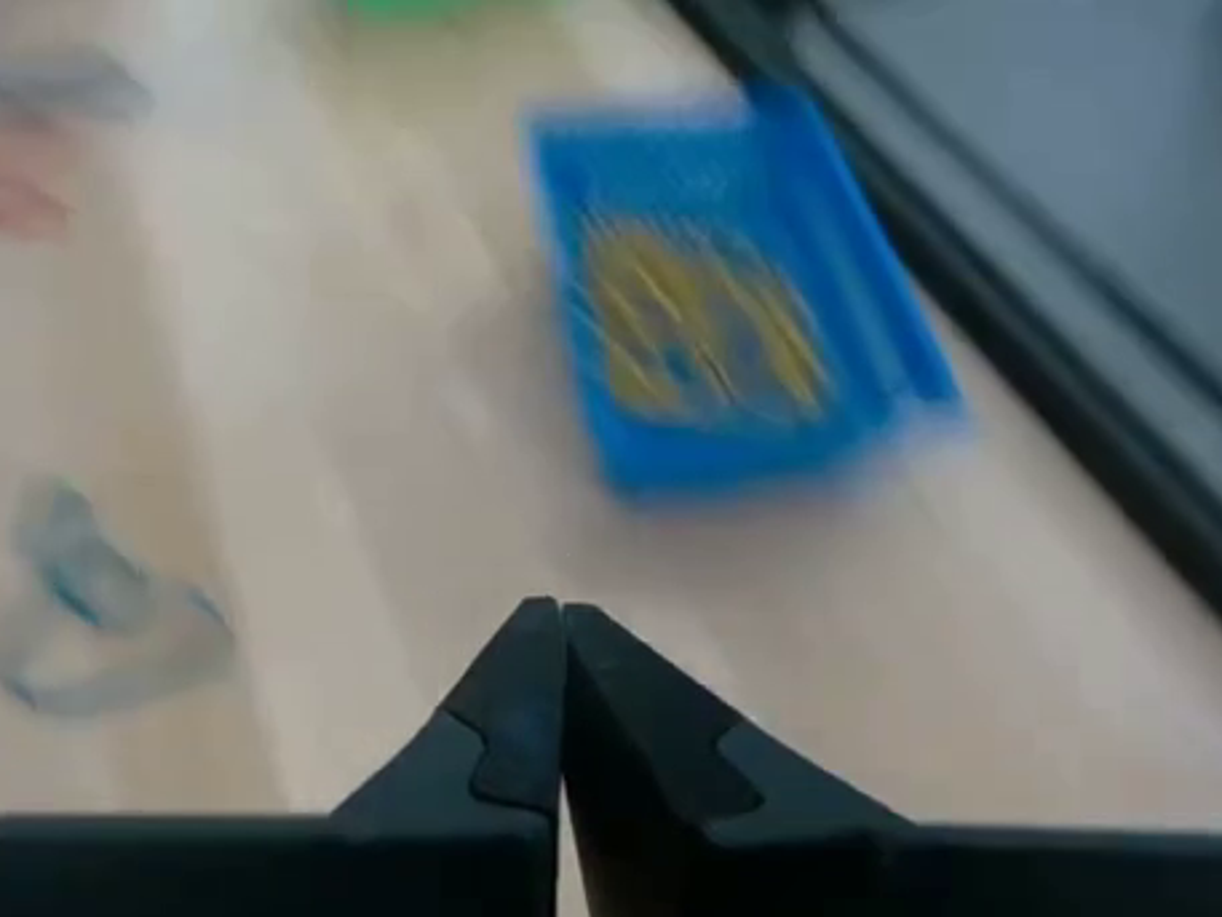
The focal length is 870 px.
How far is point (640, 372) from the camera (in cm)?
32.8
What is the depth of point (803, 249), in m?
0.34
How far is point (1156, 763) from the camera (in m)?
0.26
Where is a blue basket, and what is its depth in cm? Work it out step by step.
Pixel: (758, 359)
Opposite edges: (562, 315), (890, 254)
Apparent span = √((890 − 562)² + (315 − 254)²) = 334 px
Physical span ≈ 11.5 cm
Depth = focal length × physical span / apparent span = 870 × 11.5 / 334 = 30.0 cm
